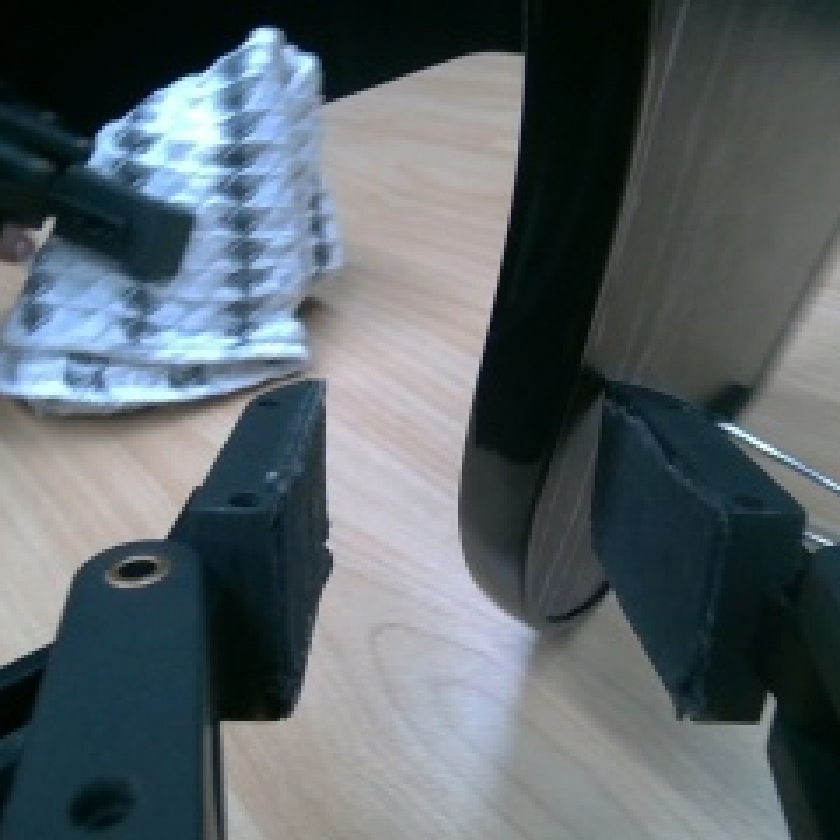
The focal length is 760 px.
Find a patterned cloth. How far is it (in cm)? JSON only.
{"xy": [110, 341], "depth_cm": 25.2}
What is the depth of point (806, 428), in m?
0.219
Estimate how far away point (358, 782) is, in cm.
15.1
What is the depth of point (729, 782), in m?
0.142
